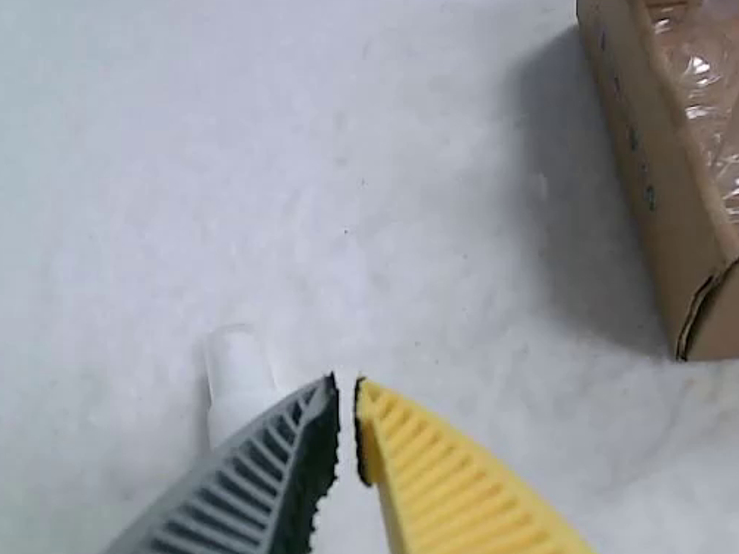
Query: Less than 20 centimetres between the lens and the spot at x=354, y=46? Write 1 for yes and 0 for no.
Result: 0
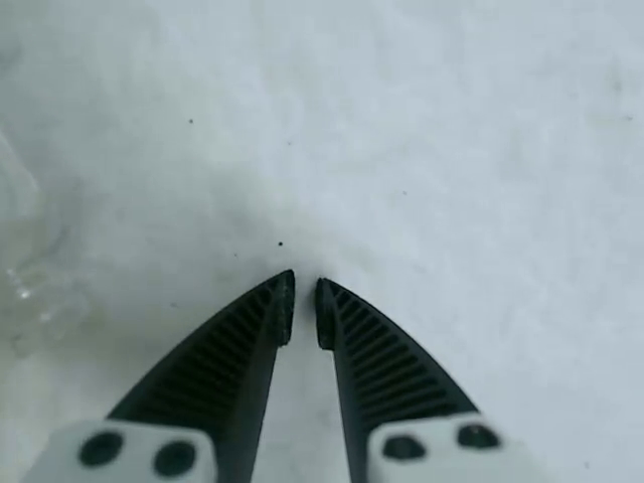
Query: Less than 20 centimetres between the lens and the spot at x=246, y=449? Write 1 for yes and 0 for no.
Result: 1
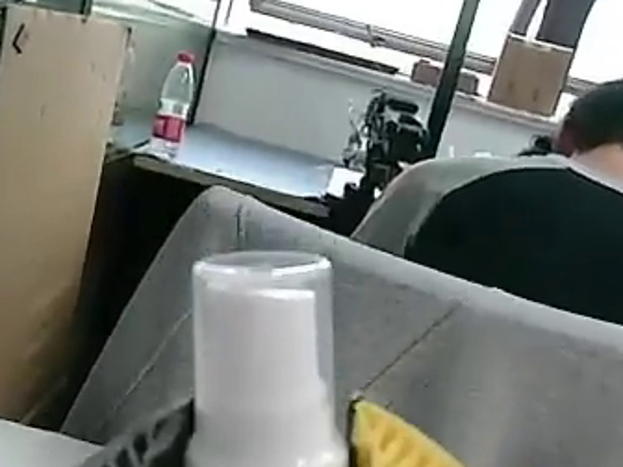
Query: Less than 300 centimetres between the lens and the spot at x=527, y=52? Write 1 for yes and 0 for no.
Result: 1
